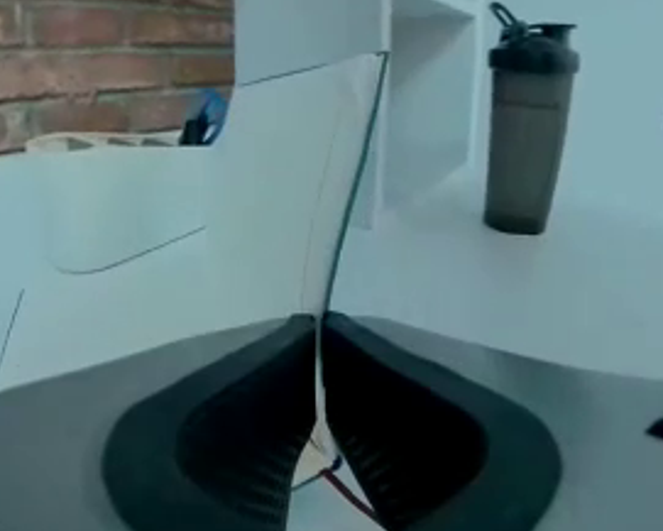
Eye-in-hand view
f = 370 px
Of point (329, 326) and point (170, 294), which sits deeper in the scene? point (170, 294)
Of point (199, 238) and point (610, 155), which sits deeper in the scene? point (610, 155)
Of point (360, 265) and point (216, 395), which sits deeper in the scene? point (360, 265)
Next, the distance between point (329, 326) and point (514, 101). Use cm. Just the number. 31.2
